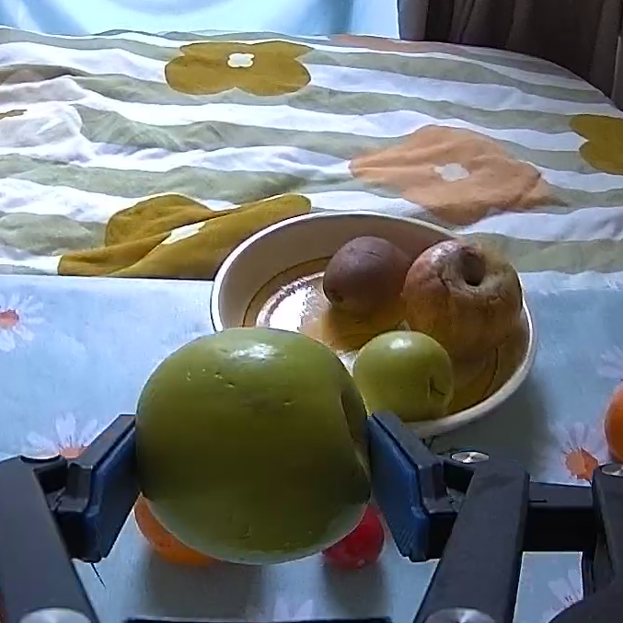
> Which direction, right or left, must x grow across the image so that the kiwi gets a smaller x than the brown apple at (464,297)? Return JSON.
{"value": "right"}
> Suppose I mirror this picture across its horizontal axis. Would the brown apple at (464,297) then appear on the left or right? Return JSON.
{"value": "right"}
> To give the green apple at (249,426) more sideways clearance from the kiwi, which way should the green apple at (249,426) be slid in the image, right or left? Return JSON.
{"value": "left"}
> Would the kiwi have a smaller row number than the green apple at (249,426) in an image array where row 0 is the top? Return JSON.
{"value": "yes"}
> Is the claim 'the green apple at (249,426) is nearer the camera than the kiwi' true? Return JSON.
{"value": "yes"}
